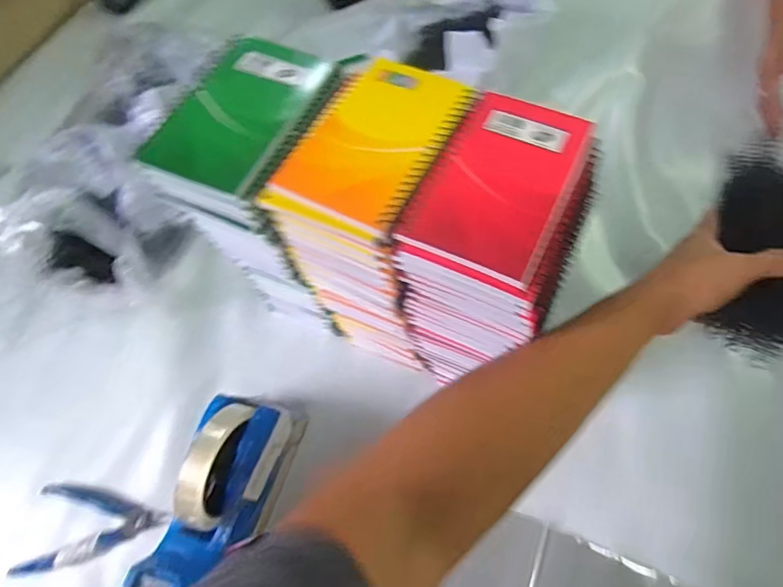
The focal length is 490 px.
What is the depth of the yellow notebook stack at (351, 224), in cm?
41.6
